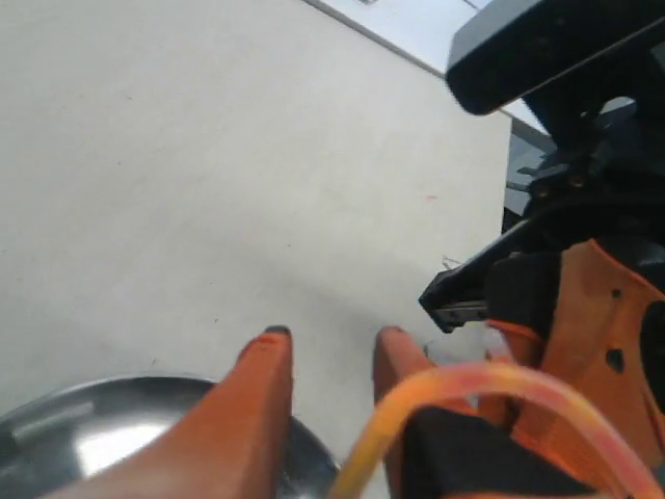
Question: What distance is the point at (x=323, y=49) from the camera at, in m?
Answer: about 0.616 m

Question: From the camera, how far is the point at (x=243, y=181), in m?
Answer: about 0.440 m

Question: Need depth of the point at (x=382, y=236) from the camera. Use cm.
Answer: about 46.2 cm

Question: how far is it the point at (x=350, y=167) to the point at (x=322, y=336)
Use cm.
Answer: about 18.7 cm

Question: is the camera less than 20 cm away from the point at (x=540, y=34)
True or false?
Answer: true

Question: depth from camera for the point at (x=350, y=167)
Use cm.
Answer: about 50.2 cm

